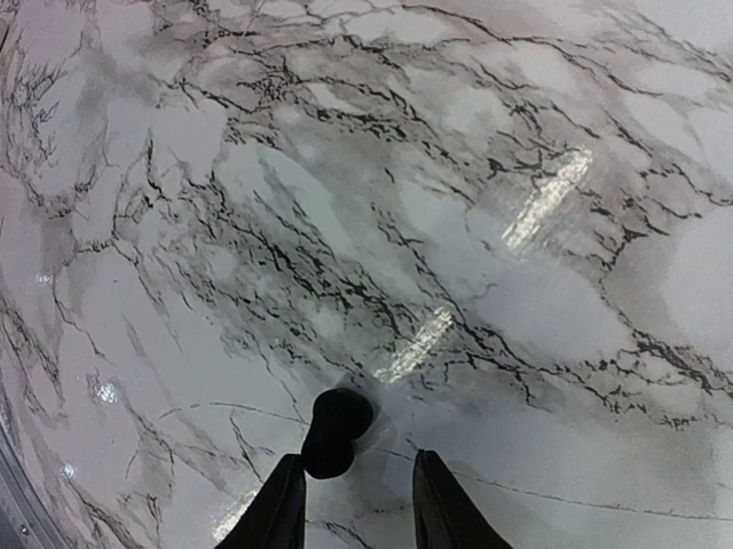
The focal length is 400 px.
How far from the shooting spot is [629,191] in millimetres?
87

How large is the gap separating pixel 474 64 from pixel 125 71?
0.156m

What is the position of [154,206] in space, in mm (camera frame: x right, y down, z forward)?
(-78, -25, 137)

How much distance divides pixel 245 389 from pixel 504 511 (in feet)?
0.293

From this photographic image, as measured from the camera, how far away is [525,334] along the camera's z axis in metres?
0.096

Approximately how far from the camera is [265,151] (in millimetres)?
121

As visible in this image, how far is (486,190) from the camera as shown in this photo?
100mm

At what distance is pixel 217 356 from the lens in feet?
0.412

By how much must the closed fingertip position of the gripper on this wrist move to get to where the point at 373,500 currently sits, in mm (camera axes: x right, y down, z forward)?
(4, 18, 14)

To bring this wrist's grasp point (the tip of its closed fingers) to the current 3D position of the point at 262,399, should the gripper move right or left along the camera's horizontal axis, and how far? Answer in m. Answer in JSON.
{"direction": "left", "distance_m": 0.031}

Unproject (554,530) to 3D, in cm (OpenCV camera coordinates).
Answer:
(5.9, 7.7, 9.0)

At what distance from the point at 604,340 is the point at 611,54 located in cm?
8.3

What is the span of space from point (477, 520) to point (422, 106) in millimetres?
104

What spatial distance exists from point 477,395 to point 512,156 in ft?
0.214

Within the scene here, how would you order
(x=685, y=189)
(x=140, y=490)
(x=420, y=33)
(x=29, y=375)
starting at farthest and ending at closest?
(x=29, y=375), (x=140, y=490), (x=420, y=33), (x=685, y=189)

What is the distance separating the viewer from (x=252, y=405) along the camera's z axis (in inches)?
4.76

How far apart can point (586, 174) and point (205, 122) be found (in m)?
0.126

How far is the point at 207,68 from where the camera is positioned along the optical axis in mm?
131

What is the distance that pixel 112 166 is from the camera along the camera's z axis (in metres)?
0.147

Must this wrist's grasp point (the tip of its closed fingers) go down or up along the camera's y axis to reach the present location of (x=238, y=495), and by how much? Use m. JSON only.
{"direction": "down", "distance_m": 0.029}

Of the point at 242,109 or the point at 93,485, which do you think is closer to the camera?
the point at 242,109

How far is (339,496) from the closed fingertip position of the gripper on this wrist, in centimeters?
2.7

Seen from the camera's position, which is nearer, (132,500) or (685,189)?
(685,189)

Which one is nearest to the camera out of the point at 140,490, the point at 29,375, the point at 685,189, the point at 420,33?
the point at 685,189

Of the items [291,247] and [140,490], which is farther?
[140,490]

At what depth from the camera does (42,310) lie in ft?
0.542

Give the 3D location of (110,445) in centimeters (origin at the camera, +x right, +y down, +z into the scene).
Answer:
(-11.4, 8.0, 14.6)
